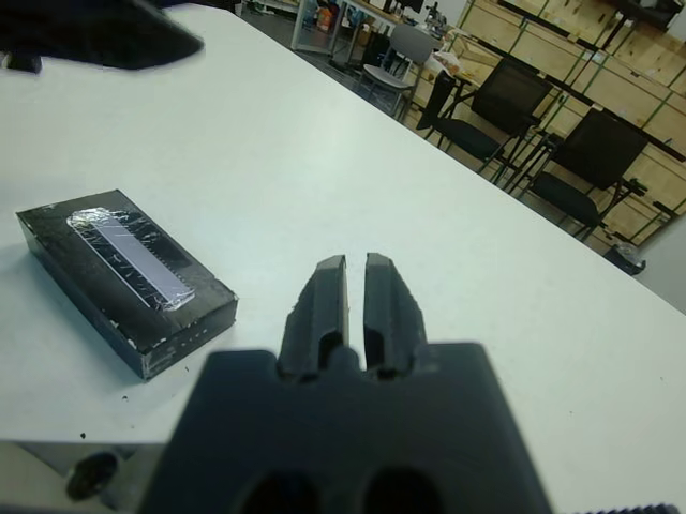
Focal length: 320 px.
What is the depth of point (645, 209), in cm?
212.9
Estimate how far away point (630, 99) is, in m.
2.06
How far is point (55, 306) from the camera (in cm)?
16.4
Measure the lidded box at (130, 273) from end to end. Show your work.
True span ≈ 11.9 cm
Edges: (65, 201), (198, 348)
Span in the image = √((198 − 65)² + (348 − 201)²) = 198 px
